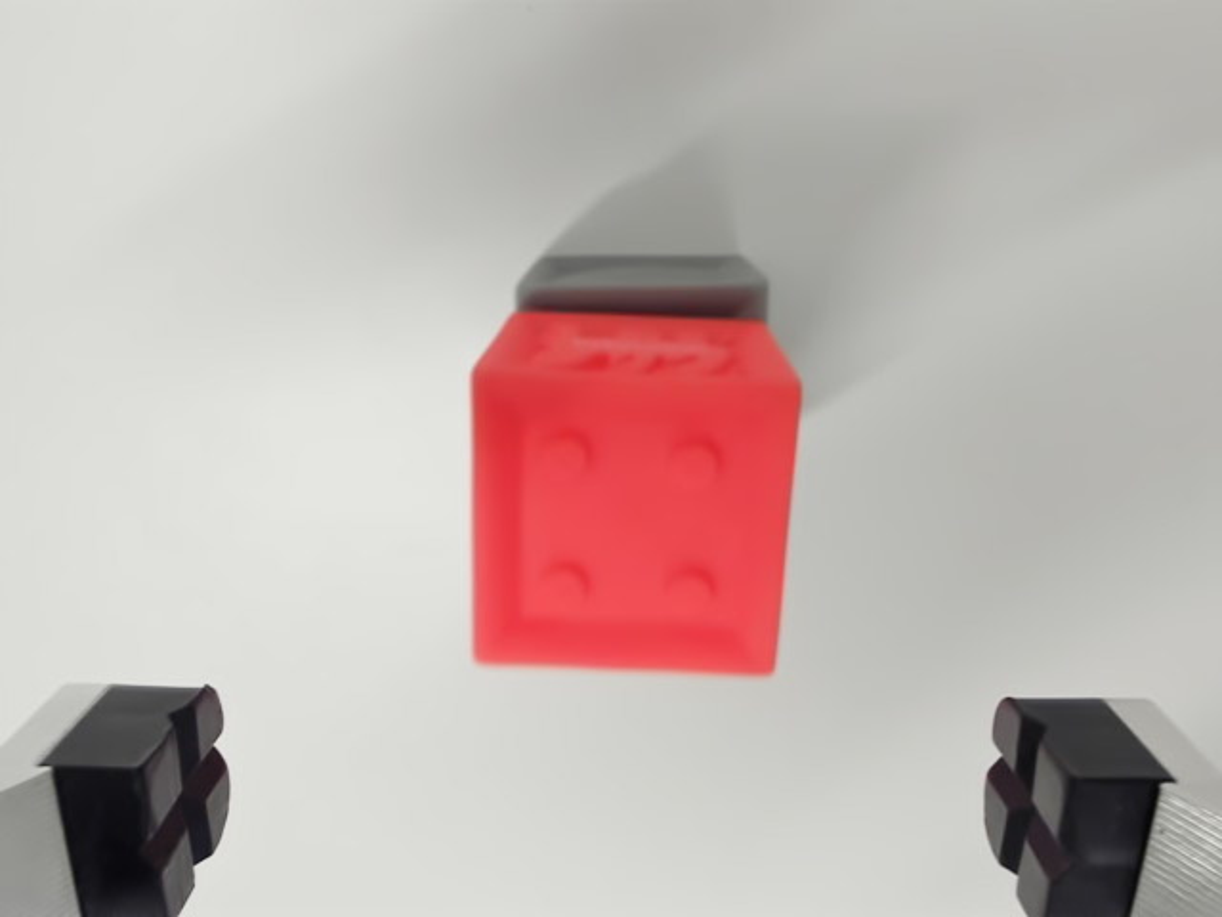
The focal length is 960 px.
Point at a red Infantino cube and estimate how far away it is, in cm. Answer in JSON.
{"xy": [638, 438], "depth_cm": 16.3}
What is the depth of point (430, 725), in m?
0.300
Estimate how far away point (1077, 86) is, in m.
0.242
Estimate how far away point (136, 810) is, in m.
0.090
